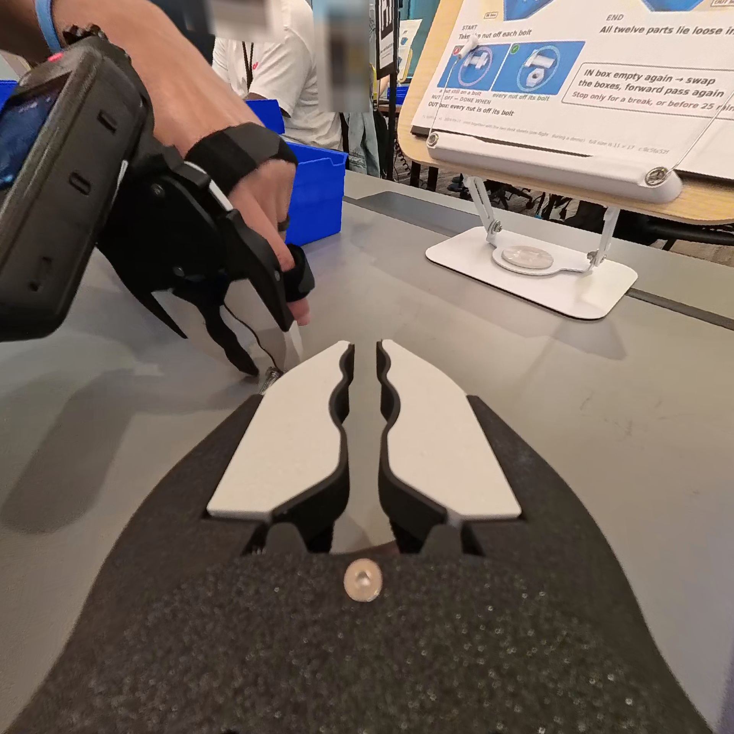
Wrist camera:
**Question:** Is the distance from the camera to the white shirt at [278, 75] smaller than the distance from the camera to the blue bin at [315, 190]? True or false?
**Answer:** false

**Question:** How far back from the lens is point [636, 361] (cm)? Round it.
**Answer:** Close to 27 cm.

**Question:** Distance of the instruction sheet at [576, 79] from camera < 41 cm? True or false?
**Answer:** true

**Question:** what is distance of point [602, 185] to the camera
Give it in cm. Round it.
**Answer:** That's 23 cm.

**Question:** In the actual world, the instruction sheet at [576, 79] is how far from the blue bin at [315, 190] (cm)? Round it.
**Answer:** About 29 cm apart.

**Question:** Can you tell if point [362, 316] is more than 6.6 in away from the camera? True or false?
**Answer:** true

